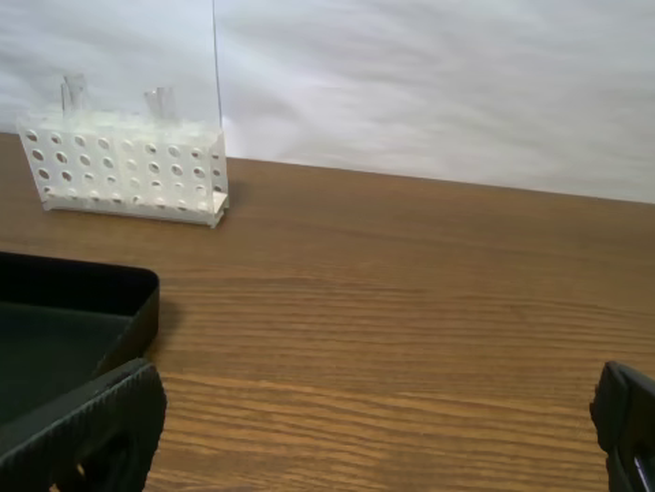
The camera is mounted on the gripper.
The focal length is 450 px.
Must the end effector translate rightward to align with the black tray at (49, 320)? no
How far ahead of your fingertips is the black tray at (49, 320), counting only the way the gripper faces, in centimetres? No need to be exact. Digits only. 19
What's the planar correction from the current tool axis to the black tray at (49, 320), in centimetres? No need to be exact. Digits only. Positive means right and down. (-25, 13)
